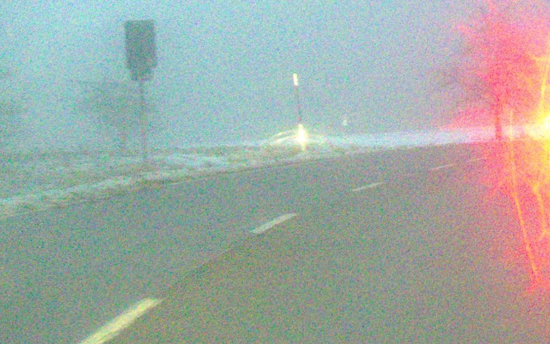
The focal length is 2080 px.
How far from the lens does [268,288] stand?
54.5ft

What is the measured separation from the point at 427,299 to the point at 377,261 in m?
4.17

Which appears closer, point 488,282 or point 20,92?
point 488,282

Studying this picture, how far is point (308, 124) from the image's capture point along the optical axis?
55006 mm

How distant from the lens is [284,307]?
15.4m

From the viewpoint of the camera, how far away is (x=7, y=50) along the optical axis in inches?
1093

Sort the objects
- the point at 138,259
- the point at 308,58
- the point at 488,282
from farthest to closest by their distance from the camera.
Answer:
the point at 308,58 > the point at 138,259 > the point at 488,282

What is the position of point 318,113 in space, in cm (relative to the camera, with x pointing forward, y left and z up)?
(5507, -115, 153)

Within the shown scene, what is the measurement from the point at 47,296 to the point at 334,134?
3877 centimetres

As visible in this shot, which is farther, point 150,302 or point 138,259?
point 138,259

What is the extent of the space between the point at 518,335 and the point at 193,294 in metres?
3.49

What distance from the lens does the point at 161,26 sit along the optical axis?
3933 centimetres

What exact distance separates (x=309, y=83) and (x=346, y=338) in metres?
41.6

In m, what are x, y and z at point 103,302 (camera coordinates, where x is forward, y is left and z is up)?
(15.91, 1.30, -0.99)

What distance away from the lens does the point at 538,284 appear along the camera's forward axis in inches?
696

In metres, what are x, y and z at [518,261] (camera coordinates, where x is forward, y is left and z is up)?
(20.08, -2.36, -0.86)

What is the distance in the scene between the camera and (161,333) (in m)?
13.6

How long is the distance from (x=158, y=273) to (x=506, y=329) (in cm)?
493

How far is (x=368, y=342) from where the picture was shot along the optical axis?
13305 millimetres

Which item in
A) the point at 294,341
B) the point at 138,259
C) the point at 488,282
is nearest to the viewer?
the point at 294,341

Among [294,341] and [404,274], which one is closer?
[294,341]

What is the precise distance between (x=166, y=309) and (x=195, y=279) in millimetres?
2481

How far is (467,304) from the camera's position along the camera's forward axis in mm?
15672
